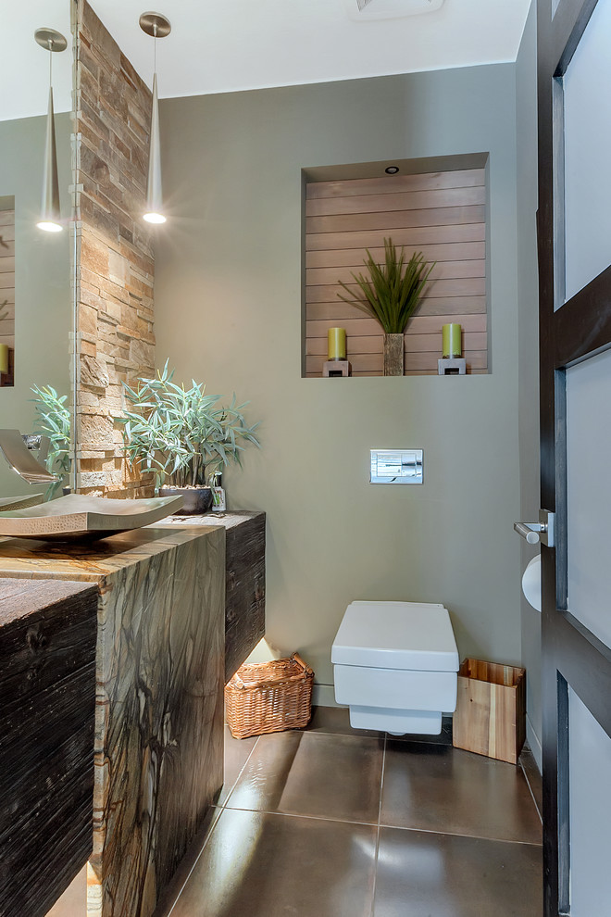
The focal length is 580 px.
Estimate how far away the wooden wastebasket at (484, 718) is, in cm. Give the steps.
Endpoints: (489, 661), (489, 758)
Real span ≈ 32.9 cm
Span in pixels = 758 − 661 = 97 px
Distance from the camera = focal length × real span / span in pixels = 580 × 32.9 / 97 = 196.7 cm
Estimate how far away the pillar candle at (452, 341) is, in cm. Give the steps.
Endpoints: (452, 323), (452, 358)
Real span ≈ 14.0 cm
Span in pixels = 358 − 323 = 35 px
Distance from the camera = focal length × real span / span in pixels = 580 × 14.0 / 35 = 232.0 cm
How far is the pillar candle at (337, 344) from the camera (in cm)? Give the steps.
Endpoints: (337, 327), (337, 361)
Real span ≈ 14.1 cm
Span in pixels = 361 − 327 = 34 px
Distance from the camera = focal length × real span / span in pixels = 580 × 14.1 / 34 = 240.5 cm
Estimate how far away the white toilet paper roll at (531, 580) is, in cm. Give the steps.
Endpoints: (538, 554), (538, 612)
Real span ≈ 12.7 cm
Span in pixels = 612 − 554 = 58 px
Distance from the camera = focal length × real span / span in pixels = 580 × 12.7 / 58 = 127.0 cm
